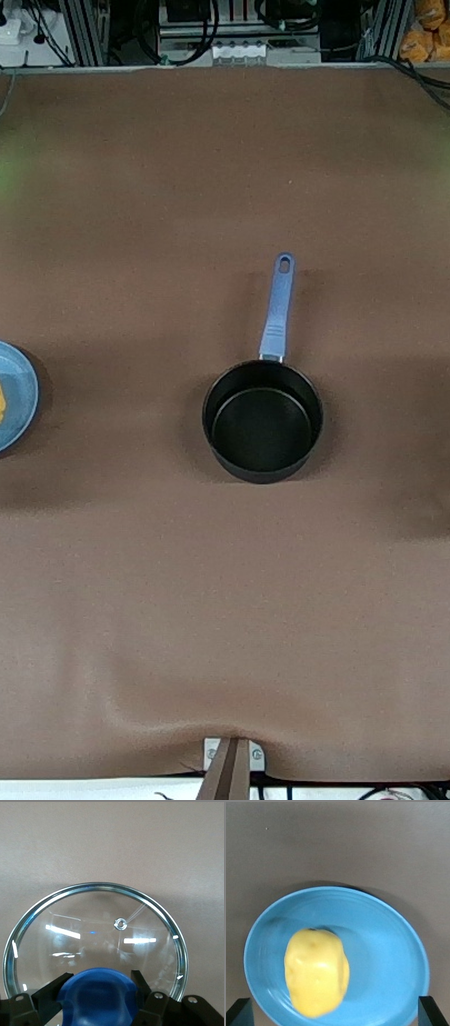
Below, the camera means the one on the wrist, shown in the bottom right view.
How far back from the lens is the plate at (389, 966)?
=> Along the camera's viewing axis, the plate at (389, 966) is 30.9 cm out.
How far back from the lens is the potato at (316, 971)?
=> Along the camera's viewing axis, the potato at (316, 971) is 27.0 cm out.
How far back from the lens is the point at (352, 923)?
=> Along the camera's viewing axis, the point at (352, 923) is 30.1 cm out.
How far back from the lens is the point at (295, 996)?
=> Along the camera's viewing axis, the point at (295, 996) is 28.4 cm out.
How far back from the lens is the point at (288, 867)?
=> Along the camera's viewing axis, the point at (288, 867) is 29.7 cm out.
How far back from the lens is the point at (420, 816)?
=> Along the camera's viewing axis, the point at (420, 816) is 25.7 cm out.
